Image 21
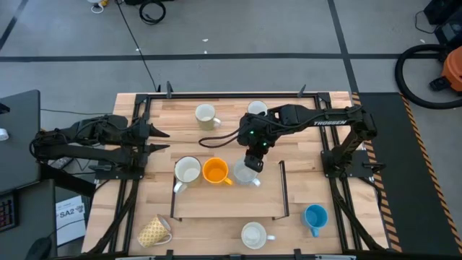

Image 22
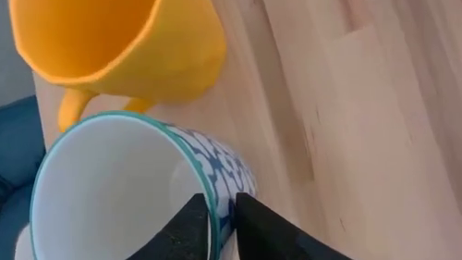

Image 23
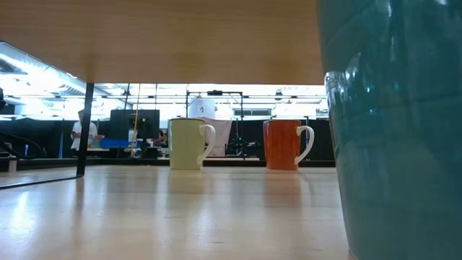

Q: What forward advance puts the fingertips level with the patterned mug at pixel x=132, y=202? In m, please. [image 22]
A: 0.044 m
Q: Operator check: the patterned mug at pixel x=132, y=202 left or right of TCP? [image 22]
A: left
